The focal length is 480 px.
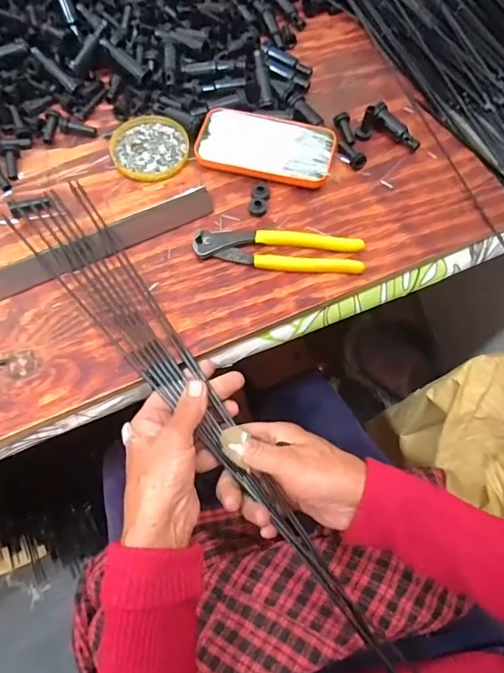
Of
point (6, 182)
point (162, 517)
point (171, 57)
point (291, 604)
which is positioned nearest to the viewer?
point (162, 517)

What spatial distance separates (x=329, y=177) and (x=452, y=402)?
0.353 metres

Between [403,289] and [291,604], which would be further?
[403,289]

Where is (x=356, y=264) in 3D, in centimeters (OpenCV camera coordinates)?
(10.2, -7.0, 46.2)

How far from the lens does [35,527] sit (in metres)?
0.998

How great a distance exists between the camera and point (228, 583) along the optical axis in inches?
17.06

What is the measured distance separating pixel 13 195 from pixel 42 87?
15.2 cm

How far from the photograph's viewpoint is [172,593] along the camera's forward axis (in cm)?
33.0

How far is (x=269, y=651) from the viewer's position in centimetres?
39.6

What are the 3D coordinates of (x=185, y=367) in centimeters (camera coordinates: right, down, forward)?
(-5.9, 2.8, 42.3)

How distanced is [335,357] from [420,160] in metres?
0.749

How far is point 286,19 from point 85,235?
0.413 metres

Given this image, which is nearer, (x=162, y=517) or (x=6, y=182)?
(x=162, y=517)

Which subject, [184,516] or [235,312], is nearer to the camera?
[184,516]

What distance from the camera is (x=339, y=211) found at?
501 millimetres

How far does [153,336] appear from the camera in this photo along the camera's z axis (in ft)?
1.418

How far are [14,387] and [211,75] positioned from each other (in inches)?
16.16

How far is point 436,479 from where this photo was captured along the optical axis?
0.536 meters

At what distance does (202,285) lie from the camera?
0.463m

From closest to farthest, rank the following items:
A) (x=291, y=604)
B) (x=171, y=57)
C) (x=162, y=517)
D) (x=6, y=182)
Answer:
(x=162, y=517)
(x=291, y=604)
(x=6, y=182)
(x=171, y=57)

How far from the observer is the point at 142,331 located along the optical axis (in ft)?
1.420

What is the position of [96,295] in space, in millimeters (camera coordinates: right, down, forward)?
(-142, -38, 437)

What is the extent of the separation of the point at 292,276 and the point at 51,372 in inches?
9.44
